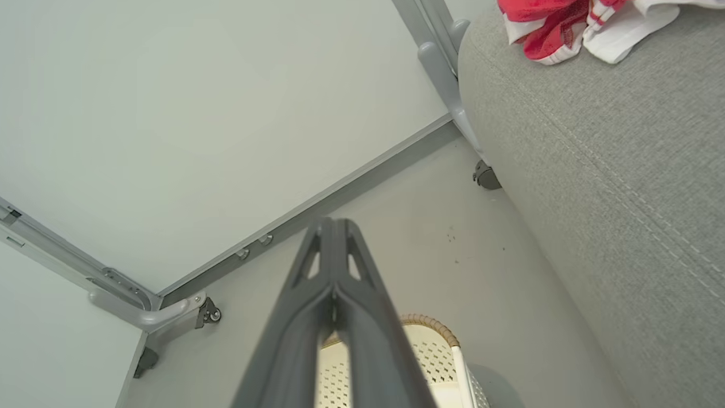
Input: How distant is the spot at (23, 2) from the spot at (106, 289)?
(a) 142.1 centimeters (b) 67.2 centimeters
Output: b
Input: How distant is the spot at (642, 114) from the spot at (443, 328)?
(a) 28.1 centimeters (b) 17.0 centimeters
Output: a
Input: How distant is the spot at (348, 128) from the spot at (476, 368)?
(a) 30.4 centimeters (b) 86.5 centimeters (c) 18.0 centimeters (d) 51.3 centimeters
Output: d
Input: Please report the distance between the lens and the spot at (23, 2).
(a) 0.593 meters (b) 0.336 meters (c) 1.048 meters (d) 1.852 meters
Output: a
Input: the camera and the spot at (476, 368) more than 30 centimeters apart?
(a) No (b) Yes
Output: b
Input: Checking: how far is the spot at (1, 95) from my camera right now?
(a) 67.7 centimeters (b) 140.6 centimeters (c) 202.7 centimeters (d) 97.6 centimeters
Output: a
